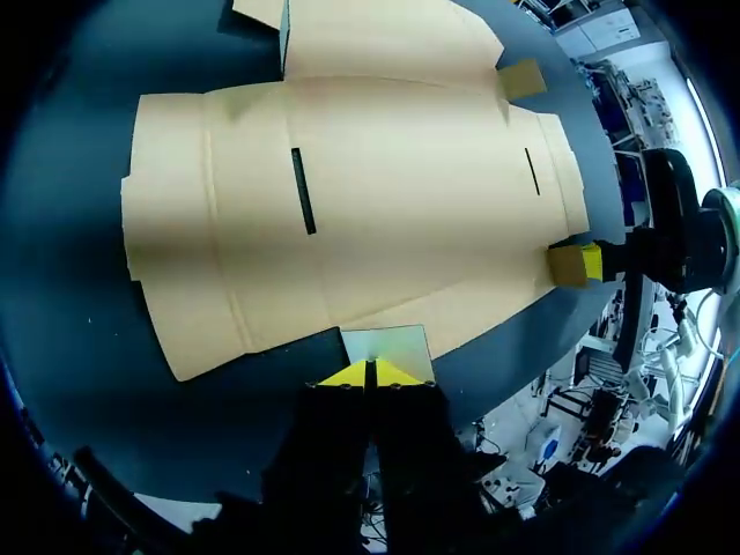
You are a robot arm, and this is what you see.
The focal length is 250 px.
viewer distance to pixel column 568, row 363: 1161 mm
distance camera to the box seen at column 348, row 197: 114 mm
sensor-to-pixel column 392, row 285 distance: 124 mm
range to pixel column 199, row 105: 81 mm
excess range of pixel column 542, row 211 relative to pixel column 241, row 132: 76 mm
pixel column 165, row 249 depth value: 86 mm
